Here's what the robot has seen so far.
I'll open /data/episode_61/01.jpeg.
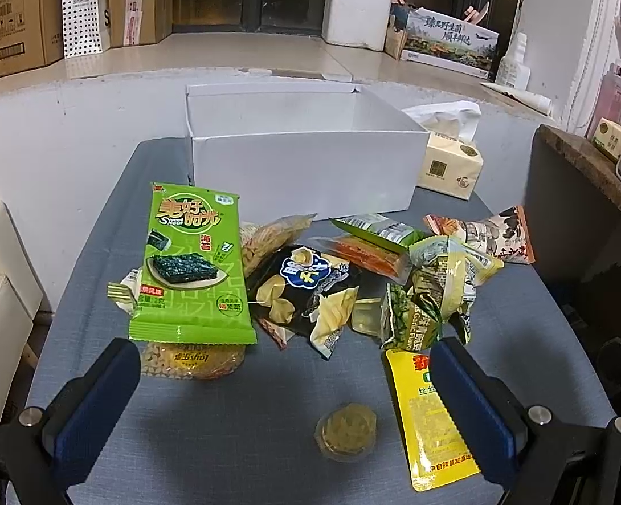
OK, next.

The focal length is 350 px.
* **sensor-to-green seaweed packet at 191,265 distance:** 228 mm
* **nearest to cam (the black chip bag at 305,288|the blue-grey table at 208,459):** the blue-grey table
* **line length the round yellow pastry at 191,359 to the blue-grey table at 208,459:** 77 mm
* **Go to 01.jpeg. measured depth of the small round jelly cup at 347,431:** 234 mm
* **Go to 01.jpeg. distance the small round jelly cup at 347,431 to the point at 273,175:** 260 mm
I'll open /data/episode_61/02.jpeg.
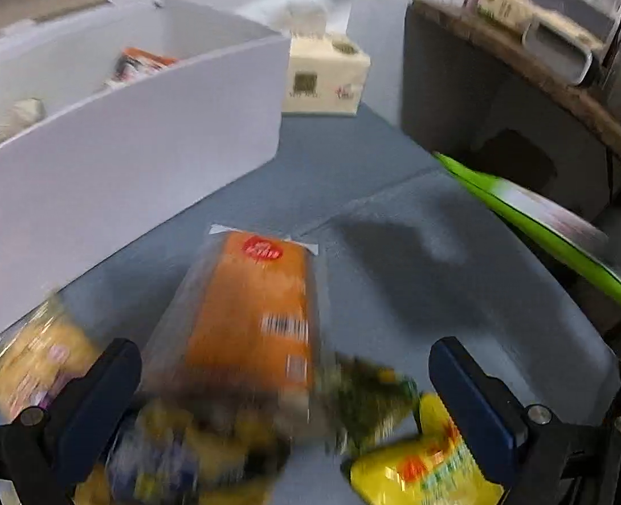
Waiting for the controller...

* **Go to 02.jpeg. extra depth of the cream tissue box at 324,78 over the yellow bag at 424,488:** 178 mm
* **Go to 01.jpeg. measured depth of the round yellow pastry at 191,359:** 245 mm
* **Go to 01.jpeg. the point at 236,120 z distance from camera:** 504 mm
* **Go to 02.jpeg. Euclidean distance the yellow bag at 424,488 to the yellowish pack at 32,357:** 231 mm
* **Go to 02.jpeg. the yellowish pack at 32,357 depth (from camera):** 148 mm
